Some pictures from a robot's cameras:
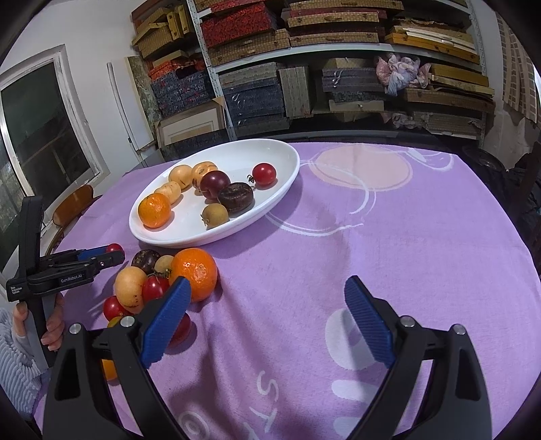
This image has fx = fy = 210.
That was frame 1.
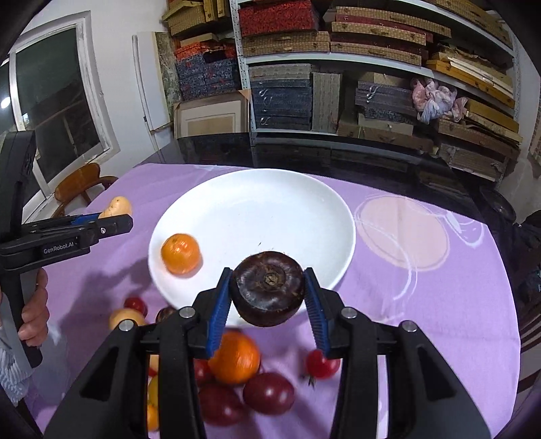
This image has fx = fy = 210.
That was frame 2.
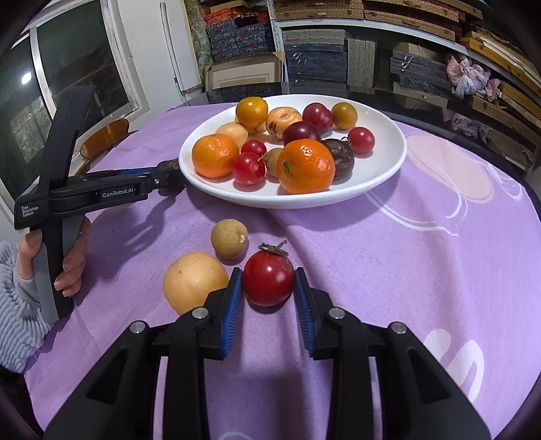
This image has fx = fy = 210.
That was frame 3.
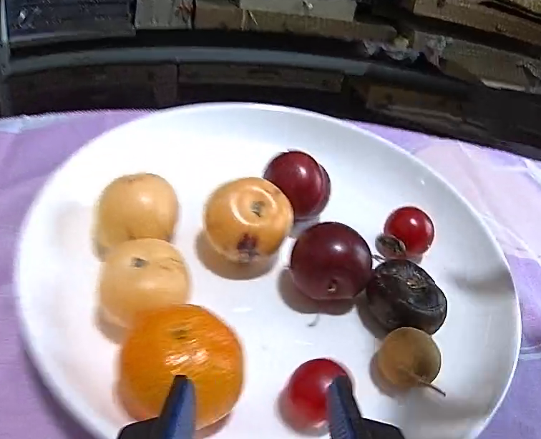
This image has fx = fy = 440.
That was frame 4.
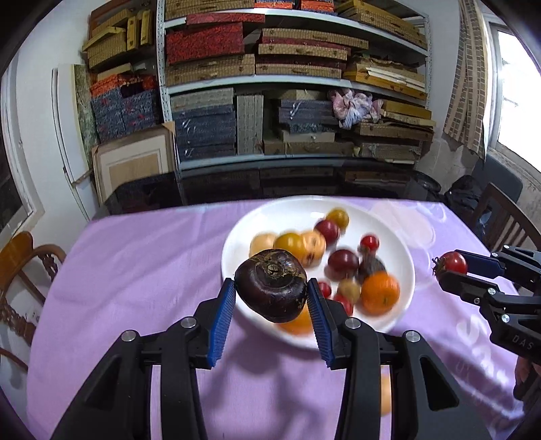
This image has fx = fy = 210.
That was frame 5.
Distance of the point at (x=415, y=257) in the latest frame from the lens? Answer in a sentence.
The camera sees the point at (x=415, y=257) in the latest frame at a depth of 28.6 cm.

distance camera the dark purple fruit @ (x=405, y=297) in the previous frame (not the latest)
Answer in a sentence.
The camera is separated from the dark purple fruit @ (x=405, y=297) in the previous frame (not the latest) by 19.8 cm.

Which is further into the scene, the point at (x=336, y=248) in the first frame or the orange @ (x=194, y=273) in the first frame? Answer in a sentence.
Of the pair the point at (x=336, y=248) in the first frame and the orange @ (x=194, y=273) in the first frame, the one farther out is the point at (x=336, y=248) in the first frame.

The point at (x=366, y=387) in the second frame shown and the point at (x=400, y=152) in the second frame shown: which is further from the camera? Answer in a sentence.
Of the two, the point at (x=366, y=387) in the second frame shown and the point at (x=400, y=152) in the second frame shown, the farther is the point at (x=400, y=152) in the second frame shown.

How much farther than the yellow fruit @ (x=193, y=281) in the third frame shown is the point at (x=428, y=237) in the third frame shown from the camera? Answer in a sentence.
The difference in camera distance, the point at (x=428, y=237) in the third frame shown minus the yellow fruit @ (x=193, y=281) in the third frame shown, is 2.3 cm.

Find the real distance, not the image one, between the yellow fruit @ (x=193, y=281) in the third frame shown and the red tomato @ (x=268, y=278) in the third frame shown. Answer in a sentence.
The real-world distance between the yellow fruit @ (x=193, y=281) in the third frame shown and the red tomato @ (x=268, y=278) in the third frame shown is approximately 4.4 cm.

